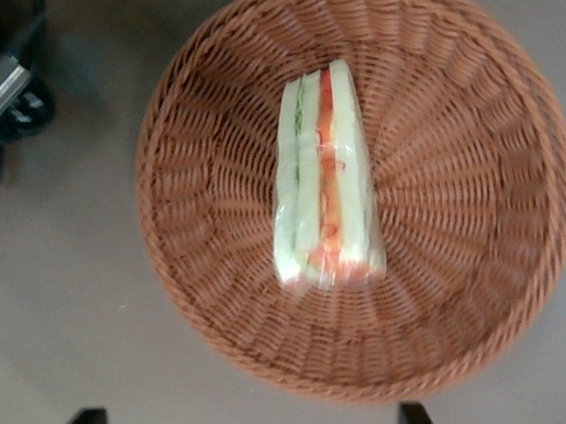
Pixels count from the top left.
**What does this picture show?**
It is a view from above of a round woven container on a grey surface with a wrapped sandwich inside, and some dark equipment at the edges.

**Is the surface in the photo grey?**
Yes, it is grey.

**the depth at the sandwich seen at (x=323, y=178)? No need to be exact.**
278 millimeters

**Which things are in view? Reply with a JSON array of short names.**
["woven basket", "wrapped sandwich", "grey surface", "black and silver object", "dark gripper tips"]

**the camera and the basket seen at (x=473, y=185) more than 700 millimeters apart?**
no

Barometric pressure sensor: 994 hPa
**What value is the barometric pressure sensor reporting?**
The barometric pressure sensor reports 994 hPa.

